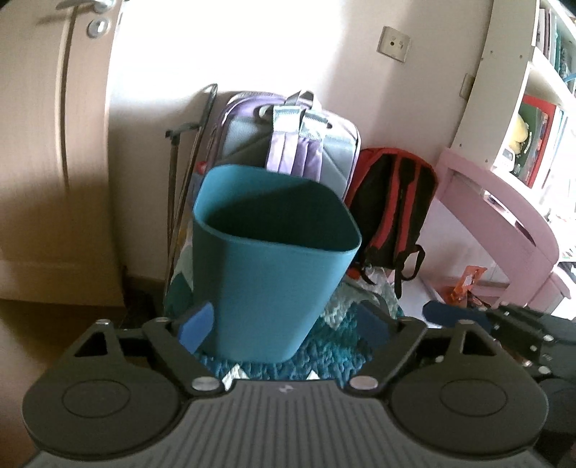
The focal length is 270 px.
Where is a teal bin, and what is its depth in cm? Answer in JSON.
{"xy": [262, 291], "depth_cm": 33.8}
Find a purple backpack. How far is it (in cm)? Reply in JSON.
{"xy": [273, 132], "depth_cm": 46.6}
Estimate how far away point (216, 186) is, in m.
0.448
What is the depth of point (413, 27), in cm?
50.3
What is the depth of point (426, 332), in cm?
8.7
